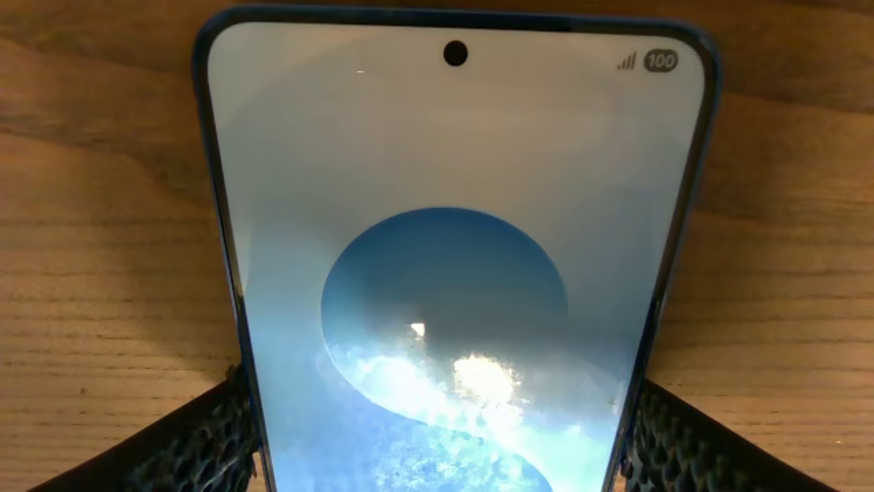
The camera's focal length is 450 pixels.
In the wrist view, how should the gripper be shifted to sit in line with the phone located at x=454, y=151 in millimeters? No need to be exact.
right by 3 millimeters, then up by 56 millimeters
